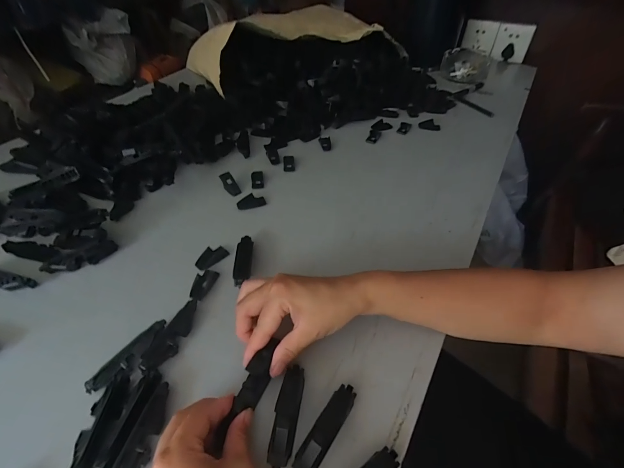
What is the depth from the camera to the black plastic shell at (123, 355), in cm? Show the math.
Edges: (86, 392), (165, 321)
True size across the line of sight ≈ 10.1 cm
Size in pixels = √((165 - 86)² + (392 - 321)²) = 106 px
Focal length ≈ 320 px
Depth = focal length · true size / size in pixels = 320 · 10.1 / 106 = 30.5 cm
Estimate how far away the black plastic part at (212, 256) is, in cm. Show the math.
Edges: (196, 266), (223, 247)
True size across the line of sight ≈ 4.1 cm
Size in pixels = √((223 - 196)² + (266 - 247)²) = 33 px
Depth = focal length · true size / size in pixels = 320 · 4.1 / 33 = 39.8 cm
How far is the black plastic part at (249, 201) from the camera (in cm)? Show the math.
Edges: (236, 205), (264, 198)
True size across the line of sight ≈ 4.2 cm
Size in pixels = √((264 - 236)² + (205 - 198)²) = 29 px
Depth = focal length · true size / size in pixels = 320 · 4.2 / 29 = 46.3 cm
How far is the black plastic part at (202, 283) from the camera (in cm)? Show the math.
Edges: (211, 270), (193, 299)
True size across the line of sight ≈ 3.9 cm
Size in pixels = √((211 - 193)² + (299 - 270)²) = 34 px
Depth = focal length · true size / size in pixels = 320 · 3.9 / 34 = 36.7 cm
